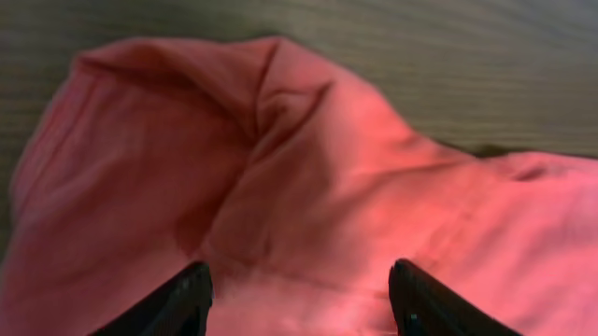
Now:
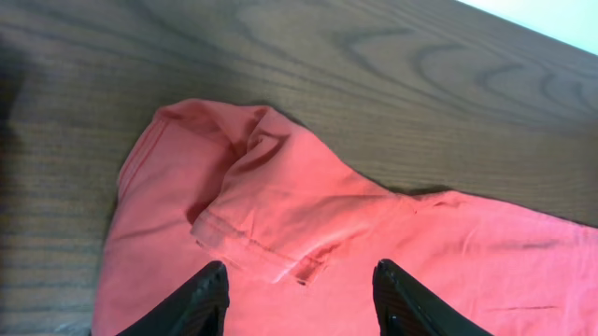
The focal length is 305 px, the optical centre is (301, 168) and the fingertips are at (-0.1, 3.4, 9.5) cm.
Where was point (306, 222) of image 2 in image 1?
[351, 222]
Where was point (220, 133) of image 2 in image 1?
[198, 92]
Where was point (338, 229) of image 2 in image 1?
[399, 225]
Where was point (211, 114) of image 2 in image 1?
[174, 62]
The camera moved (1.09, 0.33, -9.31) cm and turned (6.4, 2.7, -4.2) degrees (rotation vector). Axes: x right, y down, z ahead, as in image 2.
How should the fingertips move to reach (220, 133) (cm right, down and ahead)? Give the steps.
In image 1: (198, 92)
Lens distortion: small
Without the rotation = (198, 92) rotated by (-6.4, -2.7, 4.2) degrees = (189, 119)
Disparity in x = 189 - 220 = -31 px
Pixels from centre = 189 - 301 = -112 px
Depth = (focal length × move right - pixels from centre × move ahead) / disparity = (305 × 1.09 - (-112) × (-9.31)) / (-31) = (332.45 - 1042.72) / (-31) = -710.27 / (-31) = 22.9 cm
Right of the camera = (x - centre x) × depth / focal length = (220 - 301) × 22.9 / 305 = -6.1 cm
Down from the camera = (y - centre y) × depth / focal length = (133 - 168) × 22.9 / 305 = -2.6 cm
From the fingertips = (right, down, depth) - fingertips = (-6.1, -2.6, 22.9) - (-0.1, 3.4, 9.5) = (-6.0, -6.0, 13.4) cm
Between the fingers? no
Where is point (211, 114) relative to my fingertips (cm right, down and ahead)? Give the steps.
In image 1: (174, 62)
Lens distortion: small
Without the rotation = (174, 62) rotated by (-6.4, -2.7, 4.2) degrees = (168, 88)
Disparity in x = 168 - 211 = -43 px
Pixels from centre = 168 - 301 = -133 px
Depth = (focal length × move right - pixels from centre × move ahead) / disparity = (305 × 1.09 - (-133) × (-9.31)) / (-43) = (332.45 - 1238.23) / (-43) = -905.78 / (-43) = 21.1 cm
Right of the camera = (x - centre x) × depth / focal length = (211 - 301) × 21.1 / 305 = -6.2 cm
Down from the camera = (y - centre y) × depth / focal length = (114 - 168) × 21.1 / 305 = -3.7 cm
From the fingertips = (right, down, depth) - fingertips = (-6.2, -3.7, 21.1) - (-0.1, 3.4, 9.5) = (-6.1, -7.1, 11.6) cm
Between the fingers? no
